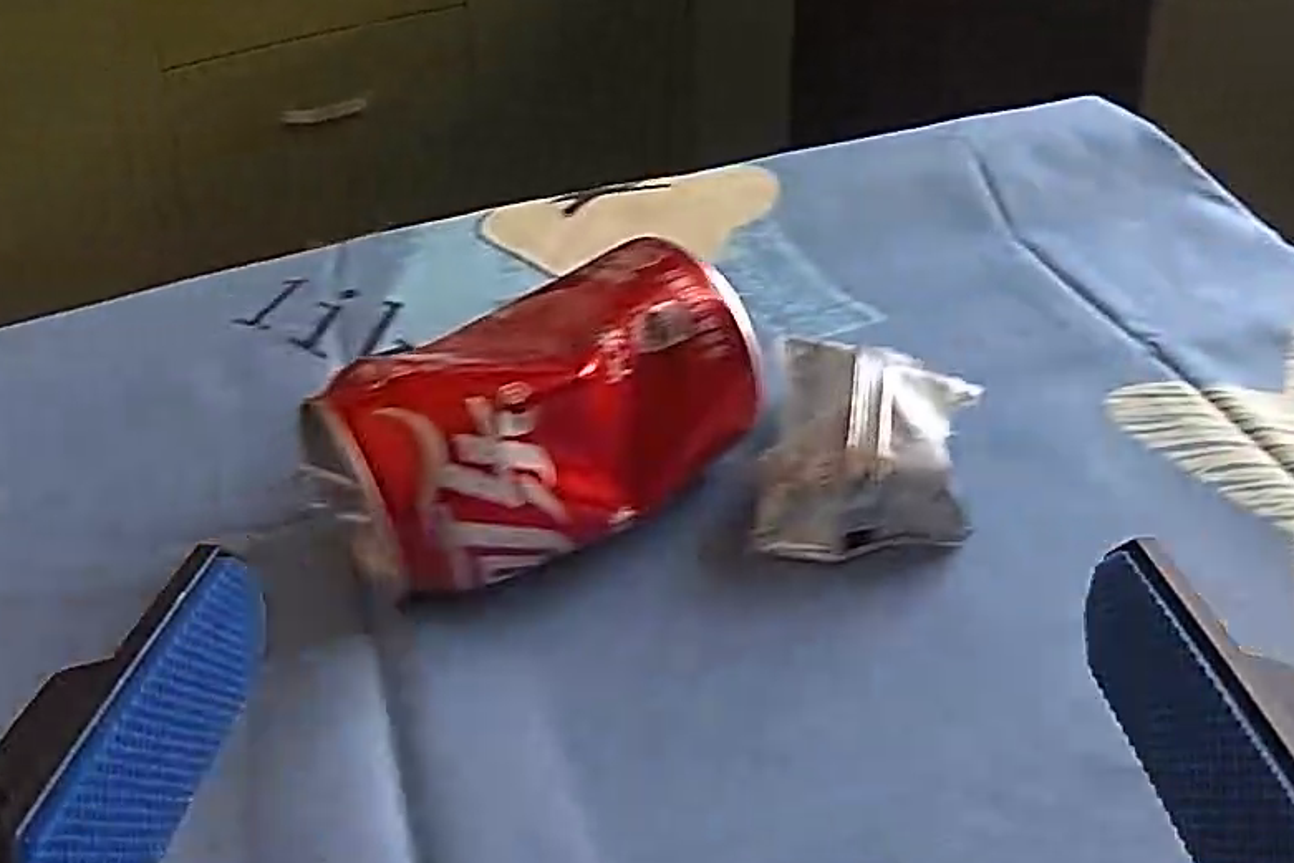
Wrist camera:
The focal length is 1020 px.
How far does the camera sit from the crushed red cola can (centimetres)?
The camera is 23.1 cm from the crushed red cola can.
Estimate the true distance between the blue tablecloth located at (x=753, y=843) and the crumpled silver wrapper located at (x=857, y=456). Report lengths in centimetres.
~10.4 cm
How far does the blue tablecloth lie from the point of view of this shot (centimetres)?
Somewhere near 18.5 cm.
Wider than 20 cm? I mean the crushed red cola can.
Nope
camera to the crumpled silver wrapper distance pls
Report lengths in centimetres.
Somewhere near 25.5 cm.
